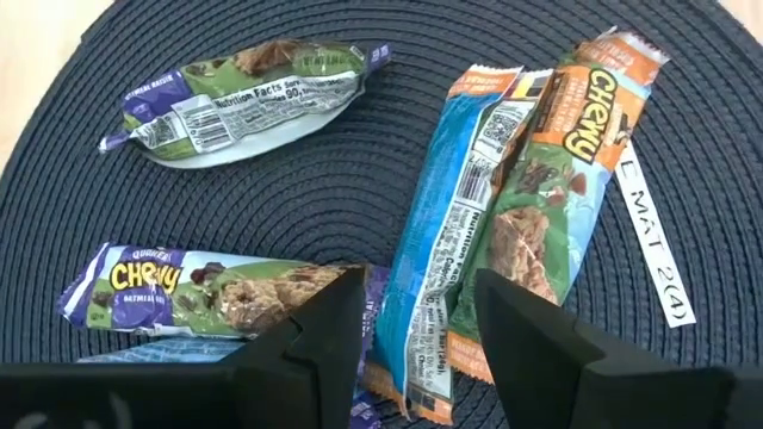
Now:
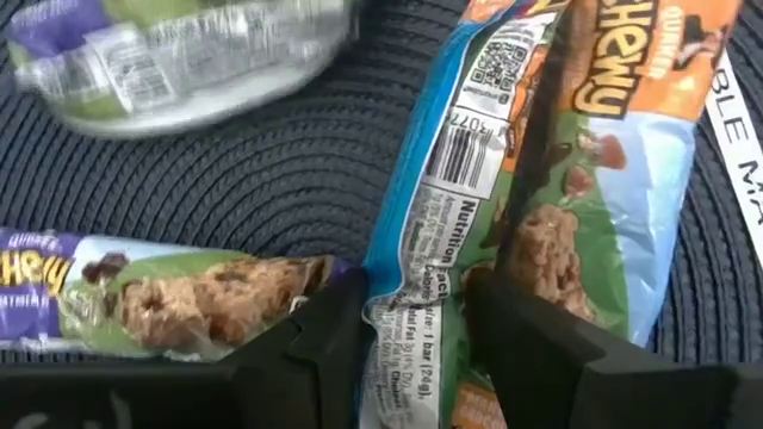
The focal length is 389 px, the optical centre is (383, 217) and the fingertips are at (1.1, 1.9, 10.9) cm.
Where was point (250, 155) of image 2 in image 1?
[288, 186]
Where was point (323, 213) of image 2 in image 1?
[341, 229]
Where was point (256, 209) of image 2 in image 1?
[292, 225]
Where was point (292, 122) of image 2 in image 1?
[318, 162]
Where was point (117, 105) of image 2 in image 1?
[191, 150]
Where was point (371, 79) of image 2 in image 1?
[375, 131]
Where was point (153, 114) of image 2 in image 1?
[216, 155]
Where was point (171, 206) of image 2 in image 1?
[228, 224]
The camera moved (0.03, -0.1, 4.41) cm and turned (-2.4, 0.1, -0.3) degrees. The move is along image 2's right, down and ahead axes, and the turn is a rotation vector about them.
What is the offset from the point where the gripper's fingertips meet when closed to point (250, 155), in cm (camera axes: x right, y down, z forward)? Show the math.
Match in image 1: (288, 186)
Lens distortion: small
With the camera's turn undone = (288, 186) rotated by (2.4, -0.1, 0.3) degrees = (287, 169)
Disparity in x = 287 − 250 = 37 px
Pixels from centre = 287 − 383 = -96 px
Depth = (focal length × move right − pixels from centre × move ahead) ÷ disparity = (389 × 0.03 − (-96) × 4.41) ÷ 37 = (11.67 − (-423.36)) ÷ 37 = 435.03 ÷ 37 = 11.8 cm
Right of the camera = (x − centre x) × depth ÷ focal length = (250 − 383) × 11.8 ÷ 389 = -4.0 cm
Down from the camera = (y − centre y) × depth ÷ focal length = (155 − 217) × 11.8 ÷ 389 = -1.9 cm
From the fingertips = (right, down, depth) − fingertips = (-4.0, -1.9, 11.8) − (1.1, 1.9, 10.9) = (-5.1, -3.8, 0.9) cm
Is that point where the fingertips would close? no
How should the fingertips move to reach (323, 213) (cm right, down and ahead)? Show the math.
Match in image 1: (341, 229)
Lens distortion: small
With the camera's turn undone = (341, 229) rotated by (2.4, -0.1, 0.3) degrees = (340, 212)
Disparity in x = 340 − 323 = 17 px
Pixels from centre = 340 − 383 = -43 px
Depth = (focal length × move right − pixels from centre × move ahead) ÷ disparity = (389 × 0.03 − (-43) × 4.41) ÷ 17 = (11.67 − (-189.63)) ÷ 17 = 201.3 ÷ 17 = 11.8 cm
Right of the camera = (x − centre x) × depth ÷ focal length = (323 − 383) × 11.8 ÷ 389 = -1.8 cm
Down from the camera = (y − centre y) × depth ÷ focal length = (213 − 217) × 11.8 ÷ 389 = -0.1 cm
From the fingertips = (right, down, depth) − fingertips = (-1.8, -0.1, 11.8) − (1.1, 1.9, 10.9) = (-2.9, -2.0, 0.9) cm
Is that point where the fingertips would close? no
